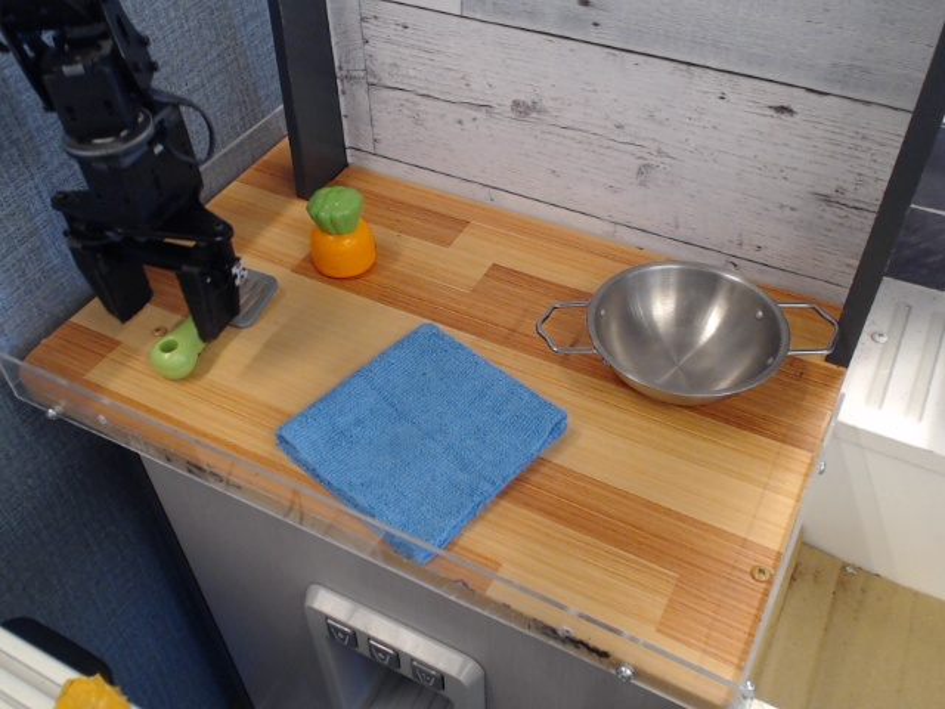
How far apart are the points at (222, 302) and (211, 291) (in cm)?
2.5
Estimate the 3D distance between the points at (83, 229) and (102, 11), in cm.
12.6
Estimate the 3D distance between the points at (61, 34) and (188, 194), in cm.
8.7
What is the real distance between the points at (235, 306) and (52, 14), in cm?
16.5
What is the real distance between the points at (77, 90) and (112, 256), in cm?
9.9
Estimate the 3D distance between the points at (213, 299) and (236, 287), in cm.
2.2
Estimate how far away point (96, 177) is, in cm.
40.8
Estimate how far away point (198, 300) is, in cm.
43.3
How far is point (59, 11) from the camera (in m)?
0.339
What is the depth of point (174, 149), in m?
0.425
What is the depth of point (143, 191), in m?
0.412
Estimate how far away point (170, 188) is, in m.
0.428
